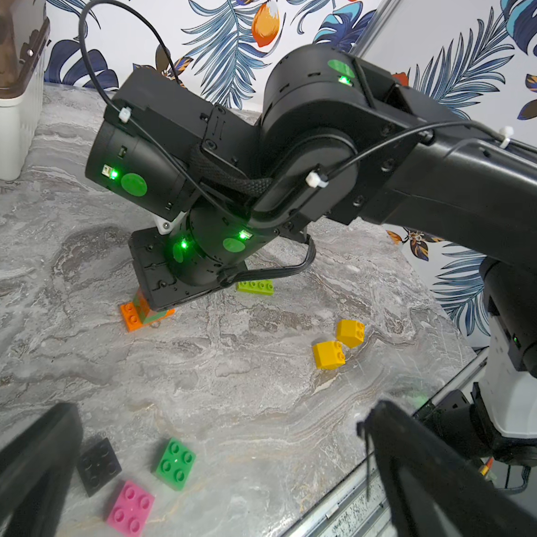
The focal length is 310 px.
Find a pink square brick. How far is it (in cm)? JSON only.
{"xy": [132, 507], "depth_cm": 28.3}
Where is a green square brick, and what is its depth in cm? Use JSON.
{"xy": [175, 464], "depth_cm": 31.4}
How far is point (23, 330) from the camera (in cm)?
33.6
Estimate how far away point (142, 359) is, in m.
0.371
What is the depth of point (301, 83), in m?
0.161
